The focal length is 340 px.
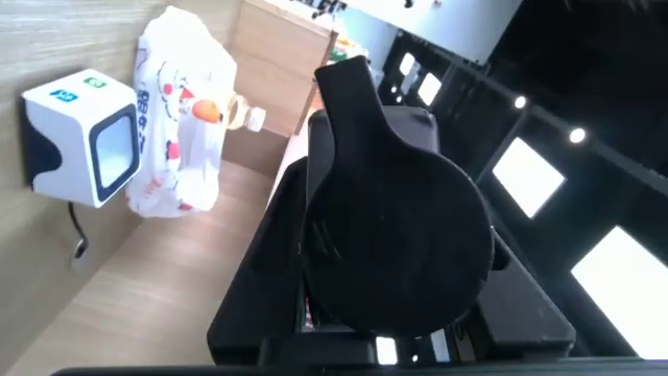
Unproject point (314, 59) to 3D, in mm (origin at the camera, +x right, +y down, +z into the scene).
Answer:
(-52, -347, 926)

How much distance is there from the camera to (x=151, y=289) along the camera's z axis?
57.2 centimetres

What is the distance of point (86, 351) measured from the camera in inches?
17.79

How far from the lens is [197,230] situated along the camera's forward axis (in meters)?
0.737

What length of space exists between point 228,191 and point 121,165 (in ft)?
1.721

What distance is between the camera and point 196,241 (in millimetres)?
707

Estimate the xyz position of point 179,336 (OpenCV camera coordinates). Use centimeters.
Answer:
(-24.0, 23.3, 52.3)

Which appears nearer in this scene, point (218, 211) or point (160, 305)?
point (160, 305)

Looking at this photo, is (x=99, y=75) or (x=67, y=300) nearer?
(x=99, y=75)

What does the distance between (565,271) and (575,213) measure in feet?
1.760

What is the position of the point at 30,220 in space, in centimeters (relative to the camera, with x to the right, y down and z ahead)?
(-32.7, 3.7, 36.3)

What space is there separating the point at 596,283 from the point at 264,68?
109.51 inches

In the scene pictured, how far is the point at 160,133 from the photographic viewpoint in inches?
18.50

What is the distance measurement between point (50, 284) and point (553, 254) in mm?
3610

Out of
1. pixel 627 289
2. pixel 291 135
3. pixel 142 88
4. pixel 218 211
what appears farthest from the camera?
pixel 627 289

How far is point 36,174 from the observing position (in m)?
0.331

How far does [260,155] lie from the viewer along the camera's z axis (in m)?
1.015

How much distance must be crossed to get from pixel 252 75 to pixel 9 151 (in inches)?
27.28

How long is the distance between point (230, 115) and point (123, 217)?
0.886 feet

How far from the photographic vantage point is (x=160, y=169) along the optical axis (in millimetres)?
496

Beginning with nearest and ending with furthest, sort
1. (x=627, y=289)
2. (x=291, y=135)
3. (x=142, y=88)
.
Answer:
(x=142, y=88) → (x=291, y=135) → (x=627, y=289)

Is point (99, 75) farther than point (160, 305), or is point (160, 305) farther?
point (160, 305)

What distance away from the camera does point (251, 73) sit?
0.931 m
